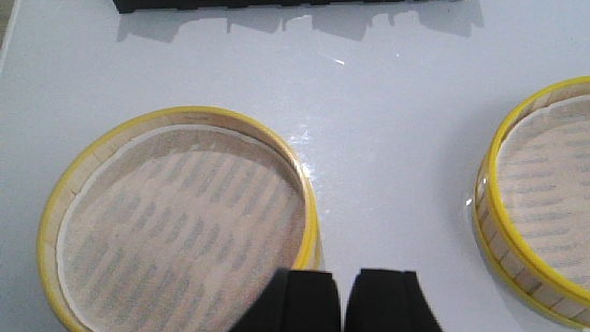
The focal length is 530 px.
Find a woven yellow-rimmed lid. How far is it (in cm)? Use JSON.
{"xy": [175, 216], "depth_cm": 46.6}
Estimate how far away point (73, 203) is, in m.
0.457
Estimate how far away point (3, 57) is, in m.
0.575
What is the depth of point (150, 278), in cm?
44.1
